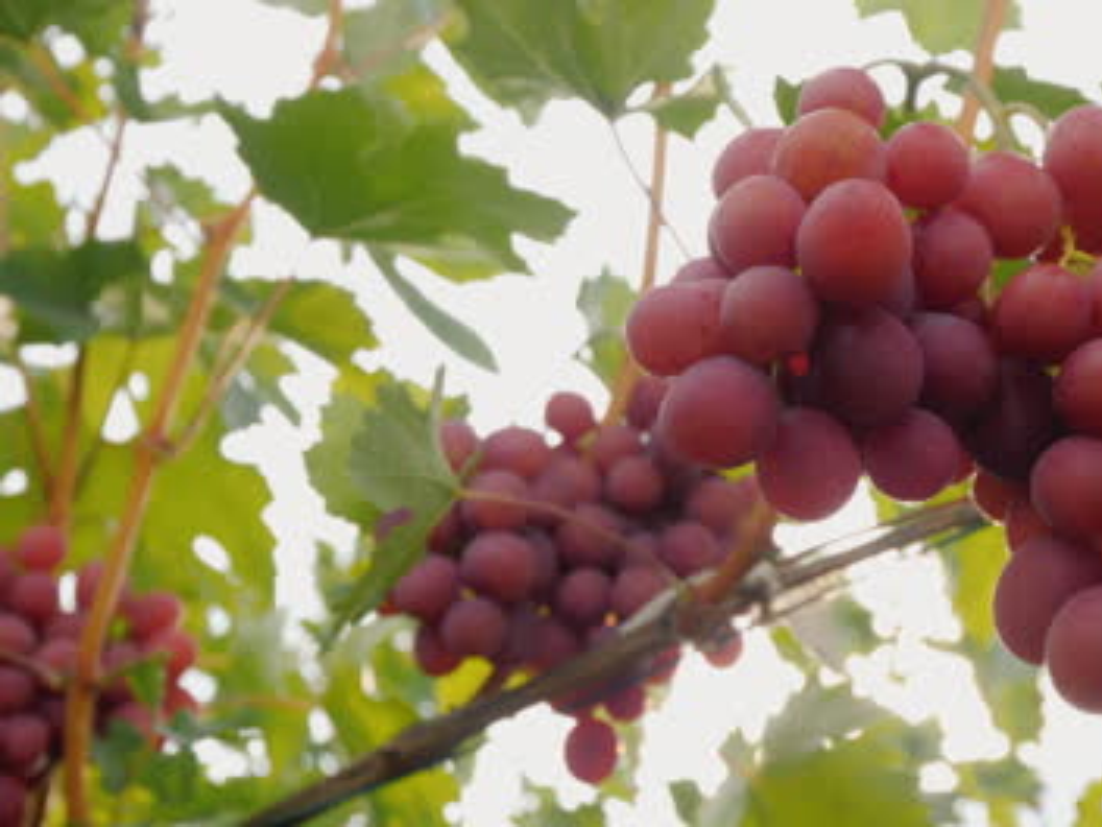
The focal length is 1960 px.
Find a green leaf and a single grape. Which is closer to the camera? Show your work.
Green leaf: at (389, 183), depth: about 56.0 cm
Single grape: at (1100, 650), depth: about 35.2 cm
Compare the depths: 35.2 < 56.0
Answer: single grape
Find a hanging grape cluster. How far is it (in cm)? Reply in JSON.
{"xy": [1015, 390], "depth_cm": 39.3}
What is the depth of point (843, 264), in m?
0.36
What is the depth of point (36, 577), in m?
0.62
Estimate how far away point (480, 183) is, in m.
0.56
